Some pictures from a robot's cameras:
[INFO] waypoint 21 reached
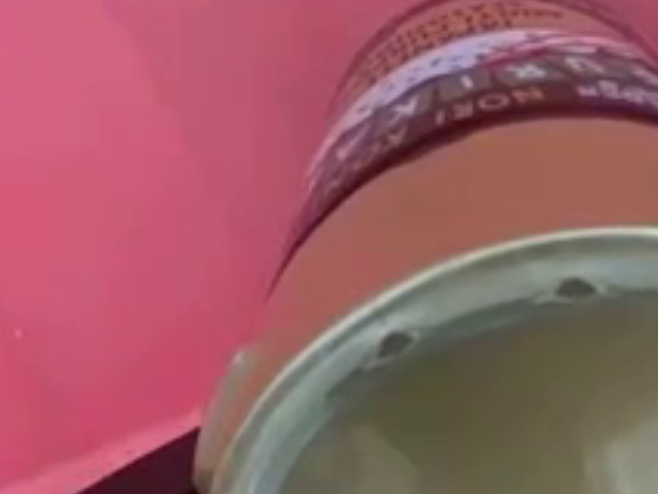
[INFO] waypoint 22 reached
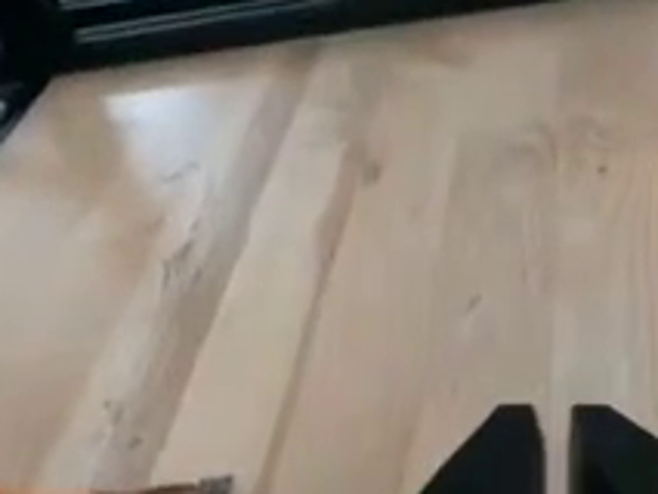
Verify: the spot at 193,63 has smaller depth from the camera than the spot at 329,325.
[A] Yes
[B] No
B

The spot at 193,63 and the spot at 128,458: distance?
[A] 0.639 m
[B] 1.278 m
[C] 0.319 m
C

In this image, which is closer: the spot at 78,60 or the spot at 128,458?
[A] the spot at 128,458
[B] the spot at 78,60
A

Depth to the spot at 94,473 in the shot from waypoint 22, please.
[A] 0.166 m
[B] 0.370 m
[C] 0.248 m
B

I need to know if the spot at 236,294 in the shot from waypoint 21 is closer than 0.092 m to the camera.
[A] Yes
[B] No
B

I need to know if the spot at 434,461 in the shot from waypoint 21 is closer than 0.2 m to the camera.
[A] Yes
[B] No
A

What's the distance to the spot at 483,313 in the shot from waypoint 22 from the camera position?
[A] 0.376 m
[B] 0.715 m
A

